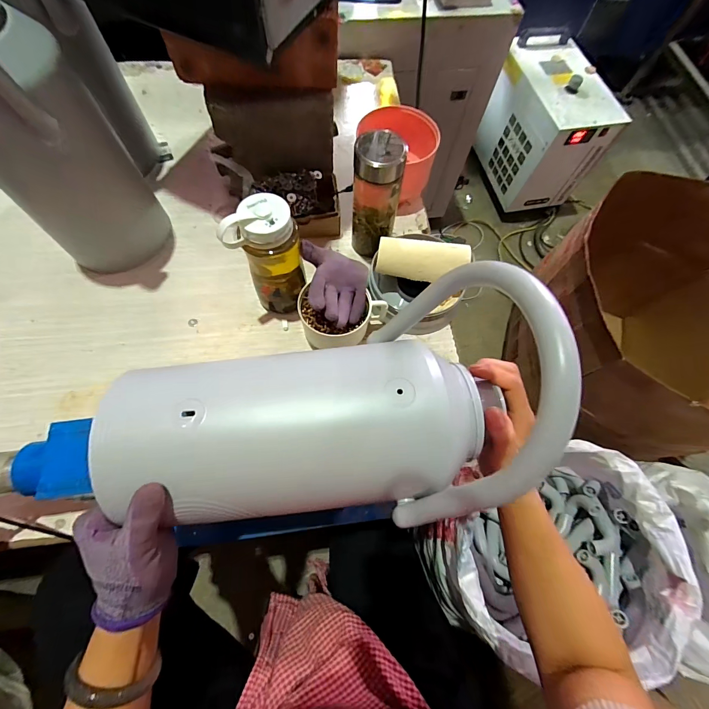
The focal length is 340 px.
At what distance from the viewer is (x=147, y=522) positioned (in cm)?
25.5

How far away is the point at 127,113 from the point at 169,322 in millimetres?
386

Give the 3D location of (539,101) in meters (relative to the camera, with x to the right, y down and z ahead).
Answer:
(0.666, -0.912, 1.227)

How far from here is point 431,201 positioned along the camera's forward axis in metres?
1.38

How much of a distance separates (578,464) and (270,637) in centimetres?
69.2

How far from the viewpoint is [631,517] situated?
63.7cm

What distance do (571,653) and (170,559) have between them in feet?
1.30

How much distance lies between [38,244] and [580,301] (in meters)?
1.11

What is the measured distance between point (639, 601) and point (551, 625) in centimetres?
45.7

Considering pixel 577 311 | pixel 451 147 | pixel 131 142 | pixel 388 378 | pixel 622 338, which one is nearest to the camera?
pixel 388 378

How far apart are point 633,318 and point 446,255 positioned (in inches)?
51.05

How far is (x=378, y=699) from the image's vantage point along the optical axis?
41.6 centimetres

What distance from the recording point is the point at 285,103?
517mm

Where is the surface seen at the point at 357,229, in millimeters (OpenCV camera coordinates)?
(5, -215, 588)

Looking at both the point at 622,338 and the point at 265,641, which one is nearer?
the point at 265,641

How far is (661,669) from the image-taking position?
483 millimetres

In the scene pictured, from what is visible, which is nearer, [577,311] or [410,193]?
[410,193]

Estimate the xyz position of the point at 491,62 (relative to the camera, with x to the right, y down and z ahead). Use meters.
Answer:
(0.376, -0.803, 0.938)

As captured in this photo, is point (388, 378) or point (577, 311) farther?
point (577, 311)

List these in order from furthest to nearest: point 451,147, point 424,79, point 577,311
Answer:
point 451,147
point 424,79
point 577,311

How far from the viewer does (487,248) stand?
1.51 m

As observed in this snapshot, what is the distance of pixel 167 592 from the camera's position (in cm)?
30.5

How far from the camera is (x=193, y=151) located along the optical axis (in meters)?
0.71
